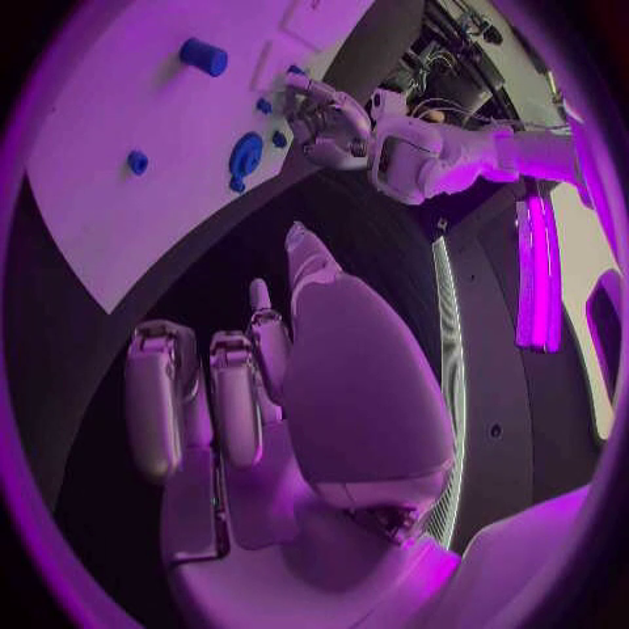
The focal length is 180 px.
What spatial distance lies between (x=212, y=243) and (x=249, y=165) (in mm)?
169

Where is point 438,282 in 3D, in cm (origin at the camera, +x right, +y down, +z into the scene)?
(165.9, -33.2, 192.0)

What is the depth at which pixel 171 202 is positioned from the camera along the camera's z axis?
0.152 m

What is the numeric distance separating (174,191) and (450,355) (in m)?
1.959

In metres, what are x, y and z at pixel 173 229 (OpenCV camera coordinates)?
(-0.180, -0.090, 0.185)

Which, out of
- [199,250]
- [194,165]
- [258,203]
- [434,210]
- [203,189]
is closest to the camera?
[194,165]

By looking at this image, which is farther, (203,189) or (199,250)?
(199,250)

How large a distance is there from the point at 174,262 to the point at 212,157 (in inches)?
6.22

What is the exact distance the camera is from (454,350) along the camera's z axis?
1357mm

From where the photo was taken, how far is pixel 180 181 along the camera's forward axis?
0.476 feet

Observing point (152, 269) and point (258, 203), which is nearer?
point (152, 269)

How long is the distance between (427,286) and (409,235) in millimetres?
574

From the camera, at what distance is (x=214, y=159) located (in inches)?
6.69

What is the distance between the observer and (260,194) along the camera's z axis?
38.5cm

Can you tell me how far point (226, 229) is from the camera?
0.350m

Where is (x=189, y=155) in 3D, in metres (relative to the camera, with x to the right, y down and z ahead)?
(-0.126, -0.134, 0.132)

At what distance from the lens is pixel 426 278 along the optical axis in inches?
70.04

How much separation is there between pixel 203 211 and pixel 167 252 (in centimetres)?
7.6

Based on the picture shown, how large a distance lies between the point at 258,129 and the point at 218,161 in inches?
2.93

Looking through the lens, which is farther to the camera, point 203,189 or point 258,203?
point 258,203

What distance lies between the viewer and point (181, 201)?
167 millimetres

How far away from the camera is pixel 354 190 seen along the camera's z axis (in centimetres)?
147.9

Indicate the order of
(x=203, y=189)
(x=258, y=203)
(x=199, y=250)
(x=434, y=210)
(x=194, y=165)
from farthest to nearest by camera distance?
(x=434, y=210) → (x=258, y=203) → (x=199, y=250) → (x=203, y=189) → (x=194, y=165)
